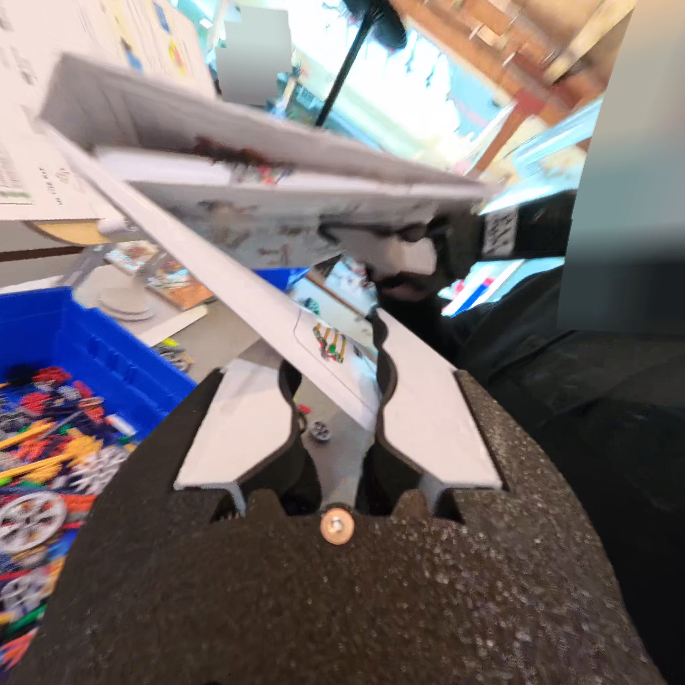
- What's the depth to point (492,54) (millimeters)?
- 3200 mm
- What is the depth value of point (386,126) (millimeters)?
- 4562 mm
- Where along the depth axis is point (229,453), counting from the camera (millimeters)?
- 68 mm
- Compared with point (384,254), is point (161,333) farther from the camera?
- Yes
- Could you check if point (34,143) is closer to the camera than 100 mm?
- No
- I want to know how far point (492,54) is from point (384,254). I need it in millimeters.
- 4654 mm
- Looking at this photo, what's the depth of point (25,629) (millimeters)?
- 184 mm
